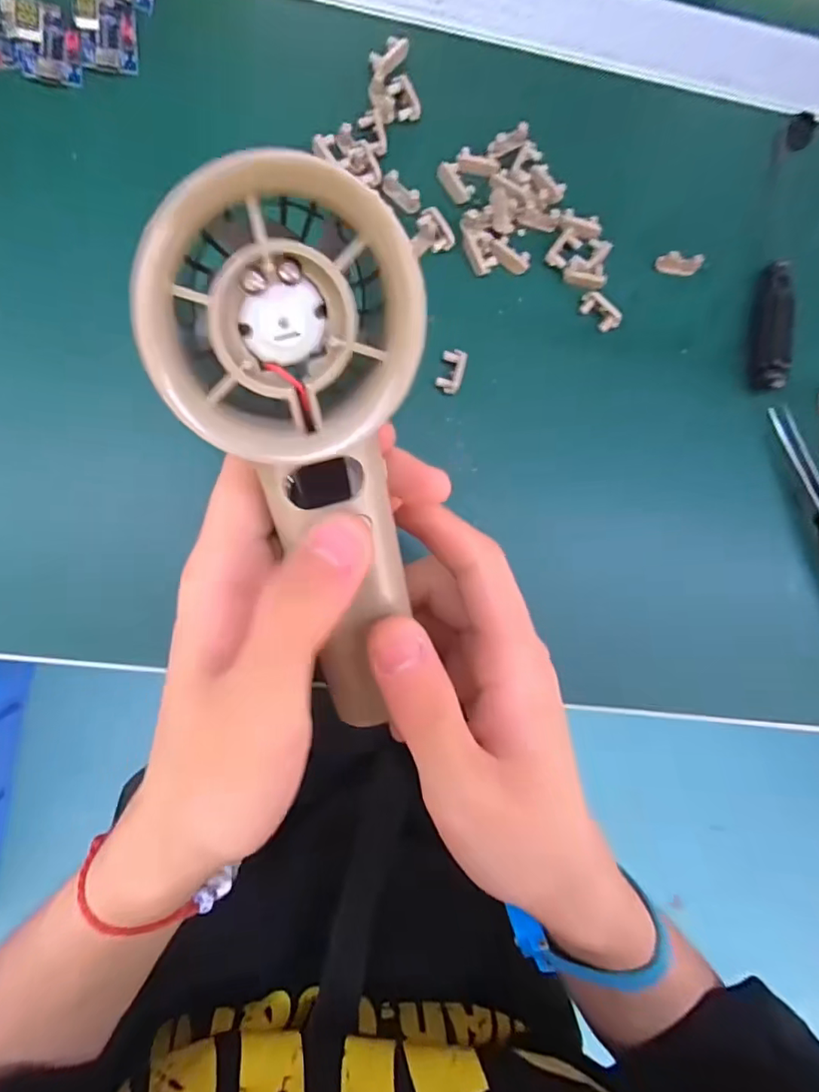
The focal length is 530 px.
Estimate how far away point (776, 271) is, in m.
0.247
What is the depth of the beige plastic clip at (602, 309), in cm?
24.4
